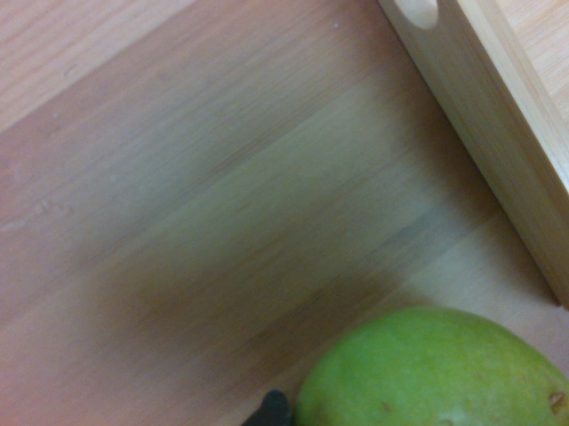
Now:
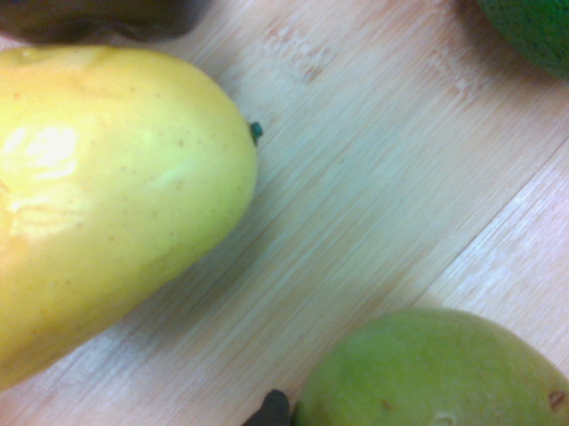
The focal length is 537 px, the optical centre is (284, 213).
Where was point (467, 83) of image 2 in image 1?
out of view
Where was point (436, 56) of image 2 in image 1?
out of view
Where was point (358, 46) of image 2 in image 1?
out of view
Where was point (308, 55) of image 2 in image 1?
out of view
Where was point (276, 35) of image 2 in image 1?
out of view
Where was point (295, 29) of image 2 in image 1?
out of view
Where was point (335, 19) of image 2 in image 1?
out of view
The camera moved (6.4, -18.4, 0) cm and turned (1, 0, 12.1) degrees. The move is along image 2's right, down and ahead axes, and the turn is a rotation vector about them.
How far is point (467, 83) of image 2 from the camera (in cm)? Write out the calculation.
Match in image 1: out of view, so can't triangulate
Estimated depth ≈ 16.2 cm
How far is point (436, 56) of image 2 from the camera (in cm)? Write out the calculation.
Match in image 1: out of view, so can't triangulate
Estimated depth ≈ 16.1 cm
